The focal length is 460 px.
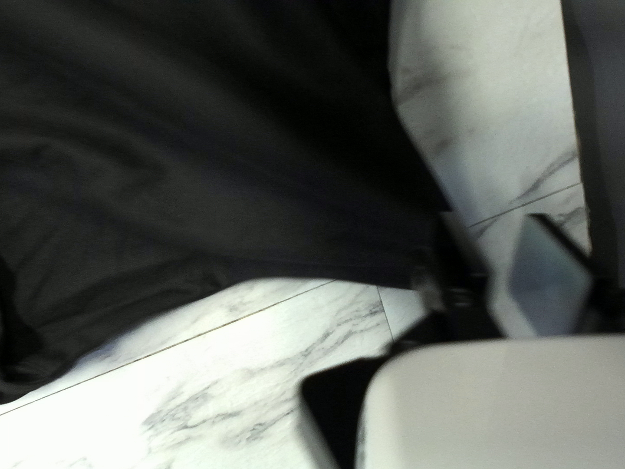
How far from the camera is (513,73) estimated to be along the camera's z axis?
278mm

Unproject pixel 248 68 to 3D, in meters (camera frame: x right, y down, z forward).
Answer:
(-0.032, -0.083, 0.229)

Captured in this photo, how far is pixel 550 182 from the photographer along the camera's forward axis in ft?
1.002

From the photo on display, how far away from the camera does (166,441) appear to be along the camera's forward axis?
11.89 inches

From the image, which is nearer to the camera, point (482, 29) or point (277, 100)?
point (277, 100)

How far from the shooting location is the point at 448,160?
28.6 centimetres

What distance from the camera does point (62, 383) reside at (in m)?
0.275

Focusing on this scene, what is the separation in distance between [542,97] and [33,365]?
347 millimetres

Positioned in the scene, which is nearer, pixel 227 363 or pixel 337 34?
pixel 337 34

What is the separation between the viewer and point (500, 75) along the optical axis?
276 mm

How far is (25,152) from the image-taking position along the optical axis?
0.743 ft

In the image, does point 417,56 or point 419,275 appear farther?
point 417,56

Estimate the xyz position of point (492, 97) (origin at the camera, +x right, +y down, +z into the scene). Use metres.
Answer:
(0.109, -0.083, 0.279)

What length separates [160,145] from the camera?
226mm

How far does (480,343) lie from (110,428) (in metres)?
0.283

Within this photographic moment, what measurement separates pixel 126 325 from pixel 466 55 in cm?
25.4

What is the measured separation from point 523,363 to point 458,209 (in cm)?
23.2
